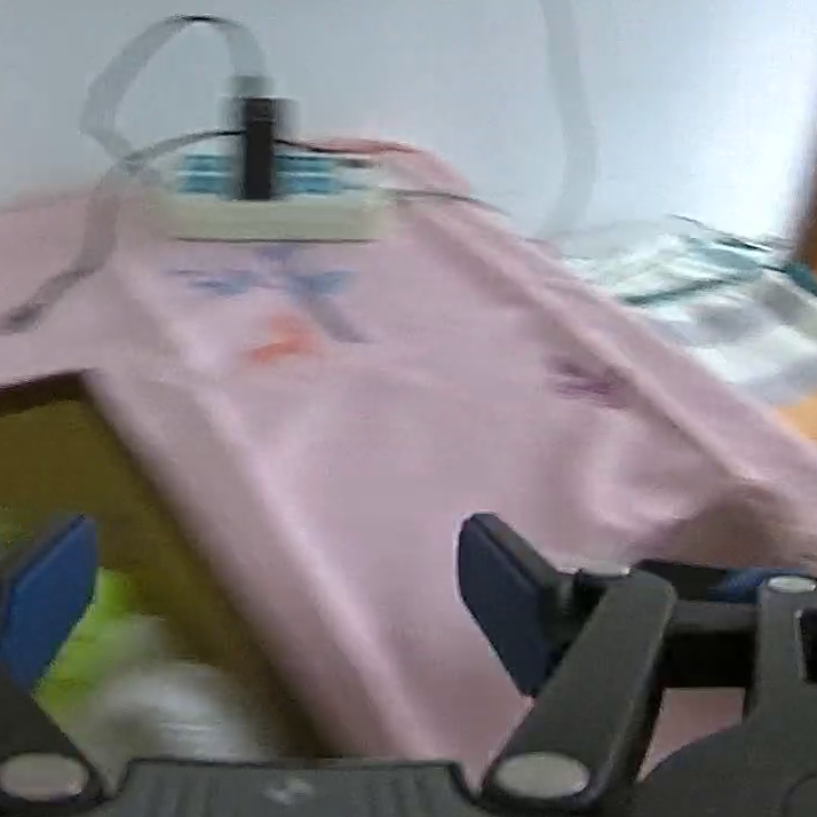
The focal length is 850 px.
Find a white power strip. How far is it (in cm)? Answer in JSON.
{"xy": [328, 198], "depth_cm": 60.7}
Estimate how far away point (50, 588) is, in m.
0.12
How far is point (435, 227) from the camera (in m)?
0.64
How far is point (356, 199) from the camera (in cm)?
61.0
